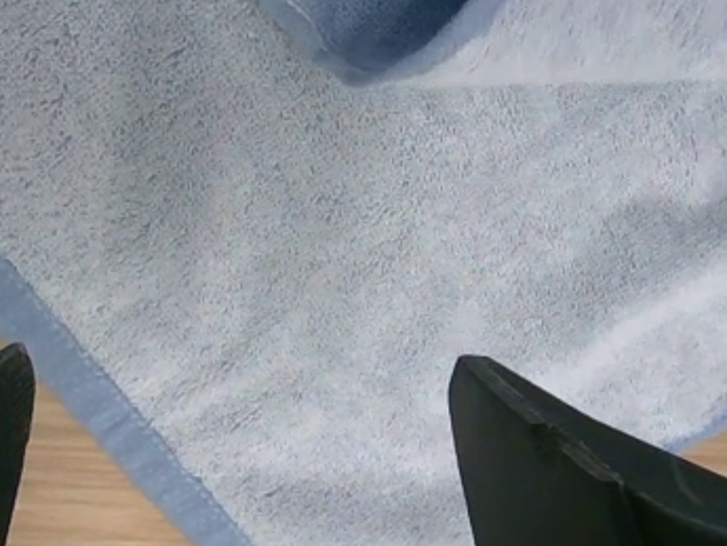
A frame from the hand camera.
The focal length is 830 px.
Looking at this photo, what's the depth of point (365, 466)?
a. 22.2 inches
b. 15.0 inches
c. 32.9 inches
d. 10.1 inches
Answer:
d
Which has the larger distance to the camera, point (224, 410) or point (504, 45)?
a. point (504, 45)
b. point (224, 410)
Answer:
b
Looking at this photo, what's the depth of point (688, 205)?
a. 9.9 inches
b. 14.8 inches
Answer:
a
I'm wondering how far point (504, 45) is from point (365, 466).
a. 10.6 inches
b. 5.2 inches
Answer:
b
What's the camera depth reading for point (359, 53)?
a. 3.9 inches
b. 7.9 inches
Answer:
b
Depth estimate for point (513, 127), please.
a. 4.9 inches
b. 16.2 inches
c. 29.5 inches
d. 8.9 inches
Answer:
d
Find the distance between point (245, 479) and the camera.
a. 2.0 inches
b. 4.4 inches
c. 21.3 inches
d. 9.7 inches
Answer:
d
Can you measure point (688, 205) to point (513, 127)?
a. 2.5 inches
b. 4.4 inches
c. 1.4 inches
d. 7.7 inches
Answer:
a
